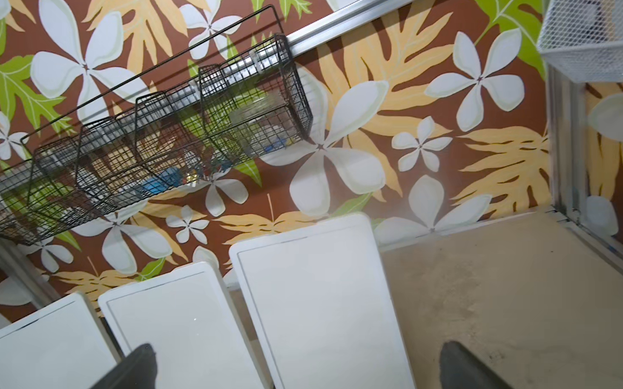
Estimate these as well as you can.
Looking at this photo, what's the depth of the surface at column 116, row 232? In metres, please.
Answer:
Close to 0.653 metres.
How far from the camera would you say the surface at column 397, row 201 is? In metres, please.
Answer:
Maybe 0.570 metres.
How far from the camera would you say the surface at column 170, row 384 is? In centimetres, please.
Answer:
Its depth is about 35.9 centimetres.
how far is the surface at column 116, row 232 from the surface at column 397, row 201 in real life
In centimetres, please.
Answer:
About 63.8 centimetres, straight-line.
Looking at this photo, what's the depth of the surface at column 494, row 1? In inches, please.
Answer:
Somewhere near 17.0 inches.
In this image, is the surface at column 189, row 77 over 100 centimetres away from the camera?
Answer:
No.
